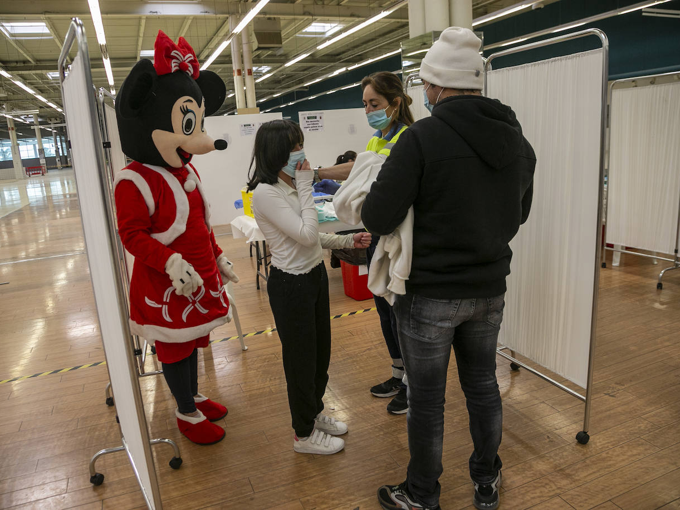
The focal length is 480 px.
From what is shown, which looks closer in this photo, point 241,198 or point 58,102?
point 241,198

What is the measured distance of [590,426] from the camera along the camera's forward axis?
7.41ft

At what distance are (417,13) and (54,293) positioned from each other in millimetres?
5093

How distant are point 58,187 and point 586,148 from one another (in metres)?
22.6

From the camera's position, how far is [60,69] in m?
1.50

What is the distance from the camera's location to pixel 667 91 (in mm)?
4350

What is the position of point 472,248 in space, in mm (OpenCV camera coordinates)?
(384, -20, 1415)

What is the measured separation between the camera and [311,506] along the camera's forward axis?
1826 mm

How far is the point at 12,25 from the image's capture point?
10.3 m

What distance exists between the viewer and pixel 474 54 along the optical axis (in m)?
1.44

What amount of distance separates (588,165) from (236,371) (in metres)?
2.25

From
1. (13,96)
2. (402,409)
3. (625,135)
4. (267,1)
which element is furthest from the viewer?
(13,96)

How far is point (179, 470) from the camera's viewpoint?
209cm

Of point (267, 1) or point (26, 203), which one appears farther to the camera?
point (26, 203)

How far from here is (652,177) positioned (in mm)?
4569

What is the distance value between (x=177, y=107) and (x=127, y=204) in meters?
0.44

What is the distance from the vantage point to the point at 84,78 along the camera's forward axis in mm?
1074

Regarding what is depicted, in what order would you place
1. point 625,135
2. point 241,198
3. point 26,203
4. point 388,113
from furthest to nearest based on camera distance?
1. point 26,203
2. point 241,198
3. point 625,135
4. point 388,113

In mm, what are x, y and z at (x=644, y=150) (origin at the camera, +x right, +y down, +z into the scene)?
(2859, -987, 4623)

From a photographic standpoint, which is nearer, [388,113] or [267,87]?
[388,113]

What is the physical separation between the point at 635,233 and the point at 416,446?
13.9 ft

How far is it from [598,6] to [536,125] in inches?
360

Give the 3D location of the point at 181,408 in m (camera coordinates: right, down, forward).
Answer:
(-0.76, 0.74, 2.30)
